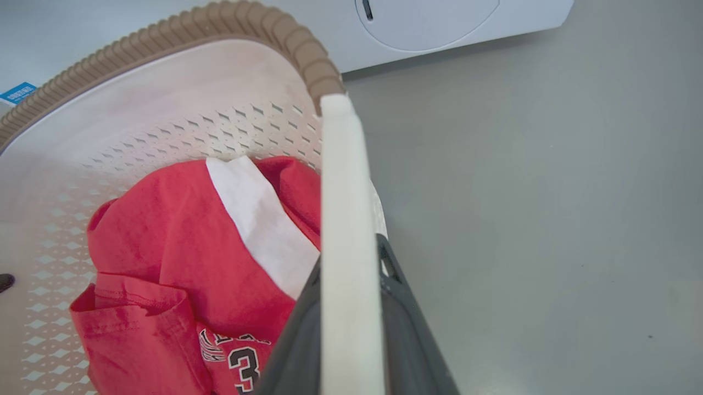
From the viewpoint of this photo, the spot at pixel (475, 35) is 23.0 centimeters away.
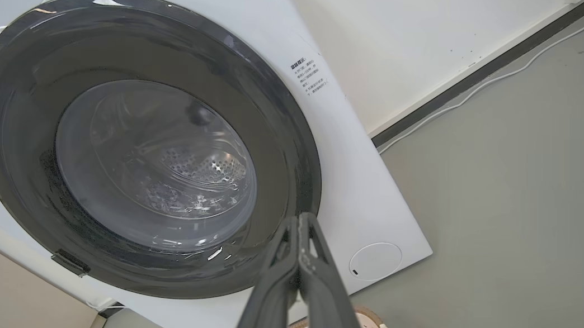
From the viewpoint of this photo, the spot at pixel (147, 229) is 49.3 centimeters away.
